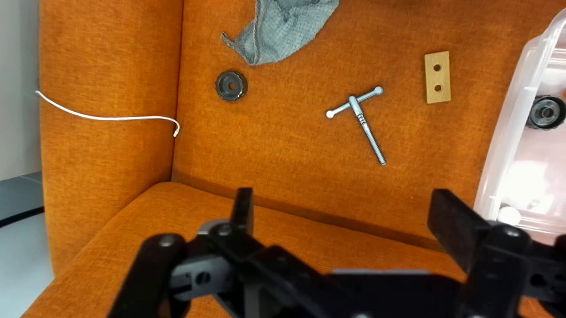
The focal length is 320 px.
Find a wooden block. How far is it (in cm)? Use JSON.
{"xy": [438, 77], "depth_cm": 58.4}
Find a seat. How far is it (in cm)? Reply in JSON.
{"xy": [283, 150], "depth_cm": 69.1}
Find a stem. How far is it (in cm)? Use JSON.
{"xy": [371, 140], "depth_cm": 64.5}
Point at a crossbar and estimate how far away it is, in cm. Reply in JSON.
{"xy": [343, 108], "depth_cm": 64.2}
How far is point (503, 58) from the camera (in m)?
0.569
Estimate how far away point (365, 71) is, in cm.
62.1
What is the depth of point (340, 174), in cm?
67.9
